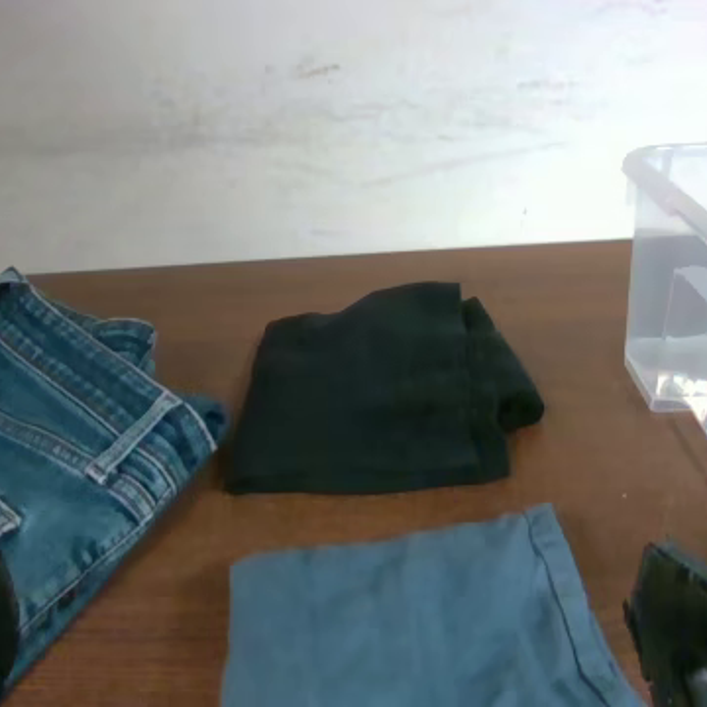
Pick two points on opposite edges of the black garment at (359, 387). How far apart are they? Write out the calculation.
Real size ≈ 18.1 cm
Edge pixels: (250, 387), (535, 387)
Apparent size = 535 - 250 = 285 px
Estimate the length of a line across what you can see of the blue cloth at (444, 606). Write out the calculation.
Real size ≈ 13.2 cm
Edge pixels: (233, 610), (586, 604)
Apparent size = √((586 - 233)² + (610 - 604)²) = 353 px
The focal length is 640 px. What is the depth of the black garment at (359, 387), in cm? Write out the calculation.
Depth = focal length × real size / apparent size = 640 × 18.1 / 285 = 40.6 cm
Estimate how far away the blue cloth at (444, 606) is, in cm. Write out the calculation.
Depth = focal length × real size / apparent size = 640 × 13.2 / 353 = 23.9 cm
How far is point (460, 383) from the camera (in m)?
0.395
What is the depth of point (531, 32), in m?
0.520
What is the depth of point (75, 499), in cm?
31.2
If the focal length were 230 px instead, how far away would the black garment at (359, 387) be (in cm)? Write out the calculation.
Depth = focal length × real size / apparent size = 230 × 18.1 / 285 = 14.6 cm
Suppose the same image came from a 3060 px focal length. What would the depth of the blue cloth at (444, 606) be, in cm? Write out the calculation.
Depth = focal length × real size / apparent size = 3060 × 13.2 / 353 = 114.4 cm
